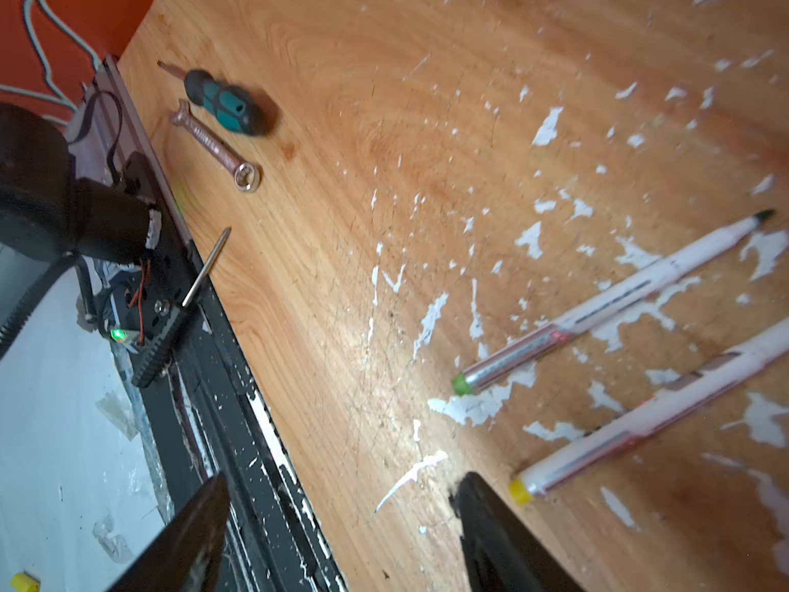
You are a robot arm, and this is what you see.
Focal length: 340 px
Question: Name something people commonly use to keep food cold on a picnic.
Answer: An ice pack

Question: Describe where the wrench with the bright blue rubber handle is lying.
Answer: The wrench has no blue rubber handle; it is plain metal and lies beside the teal and black screwdriver.

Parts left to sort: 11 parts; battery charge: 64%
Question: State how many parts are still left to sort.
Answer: There are 11 parts left to sort.

Question: The spot at pixel (206, 265): nearer than 0.12m to the end effector's fingertips?
Answer: No

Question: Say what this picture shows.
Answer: A worn wooden surface with flaking white patches holds two white markers, a wrench and a screwdriver, with another screwdriver on a dark ledge near black equipment and cables, and dark gripper fingers at the bottom edge.

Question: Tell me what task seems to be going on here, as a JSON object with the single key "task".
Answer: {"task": "handling or sorting pens and hand tools on a worn wooden surface"}

